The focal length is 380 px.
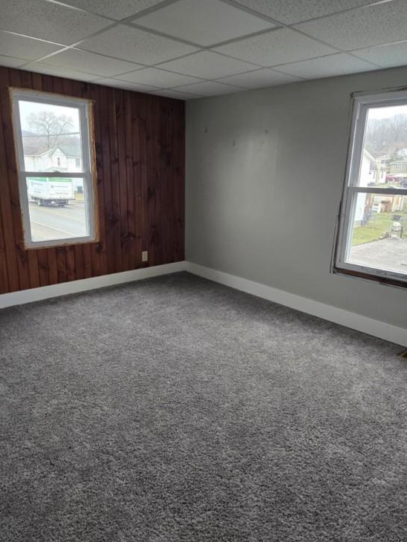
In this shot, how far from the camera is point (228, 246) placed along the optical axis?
471 centimetres

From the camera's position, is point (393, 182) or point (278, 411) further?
point (393, 182)

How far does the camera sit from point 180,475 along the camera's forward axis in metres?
1.82

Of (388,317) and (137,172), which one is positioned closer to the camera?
(388,317)

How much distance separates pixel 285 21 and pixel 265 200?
2181 millimetres

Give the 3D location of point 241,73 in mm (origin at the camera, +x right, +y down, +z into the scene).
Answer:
(329, -1730, 3306)

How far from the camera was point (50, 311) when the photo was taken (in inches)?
149

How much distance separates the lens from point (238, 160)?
437 cm

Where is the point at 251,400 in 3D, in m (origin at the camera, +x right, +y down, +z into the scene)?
(0.31, 0.83, 2.42)

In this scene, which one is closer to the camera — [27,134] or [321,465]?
[321,465]

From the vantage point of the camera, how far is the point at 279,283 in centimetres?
416

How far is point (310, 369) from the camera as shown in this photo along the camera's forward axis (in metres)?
2.81

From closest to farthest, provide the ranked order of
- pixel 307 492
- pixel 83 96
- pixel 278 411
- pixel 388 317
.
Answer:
1. pixel 307 492
2. pixel 278 411
3. pixel 388 317
4. pixel 83 96

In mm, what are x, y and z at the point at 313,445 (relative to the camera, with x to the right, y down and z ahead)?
(594, 942, 2037)

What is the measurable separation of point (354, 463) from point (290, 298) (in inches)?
88.6

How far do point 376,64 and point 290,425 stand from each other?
271cm

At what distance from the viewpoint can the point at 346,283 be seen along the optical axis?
3.54 m

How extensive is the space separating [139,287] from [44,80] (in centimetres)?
239

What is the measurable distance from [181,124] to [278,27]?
2928mm

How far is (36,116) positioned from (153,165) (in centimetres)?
146

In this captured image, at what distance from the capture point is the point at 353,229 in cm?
348

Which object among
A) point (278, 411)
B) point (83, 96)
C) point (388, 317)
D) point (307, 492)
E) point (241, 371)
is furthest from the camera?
point (83, 96)

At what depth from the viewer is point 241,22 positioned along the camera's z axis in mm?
2085
